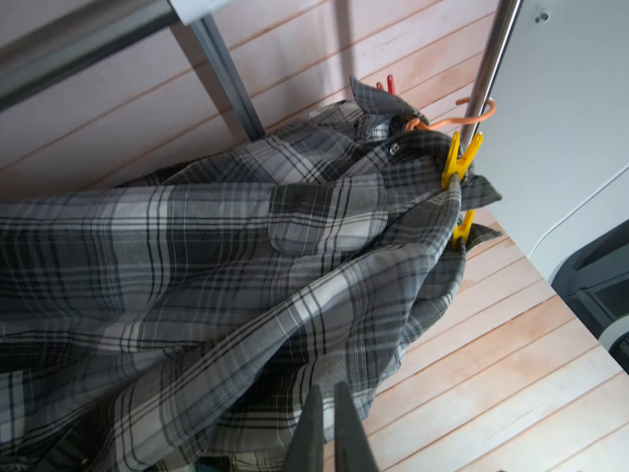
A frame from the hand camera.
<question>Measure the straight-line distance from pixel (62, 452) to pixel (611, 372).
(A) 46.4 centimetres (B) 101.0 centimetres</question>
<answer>(B) 101.0 centimetres</answer>
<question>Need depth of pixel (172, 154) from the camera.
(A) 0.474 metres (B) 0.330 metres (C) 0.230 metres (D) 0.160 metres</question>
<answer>(A) 0.474 metres</answer>
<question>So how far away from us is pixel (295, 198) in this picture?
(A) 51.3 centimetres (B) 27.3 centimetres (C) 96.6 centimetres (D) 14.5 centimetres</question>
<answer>(B) 27.3 centimetres</answer>
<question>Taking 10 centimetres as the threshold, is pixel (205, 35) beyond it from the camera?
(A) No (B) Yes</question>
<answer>(B) Yes</answer>
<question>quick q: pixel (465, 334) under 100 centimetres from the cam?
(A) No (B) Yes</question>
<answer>(B) Yes</answer>
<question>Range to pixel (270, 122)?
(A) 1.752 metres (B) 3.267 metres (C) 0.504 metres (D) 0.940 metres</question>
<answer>(C) 0.504 metres</answer>
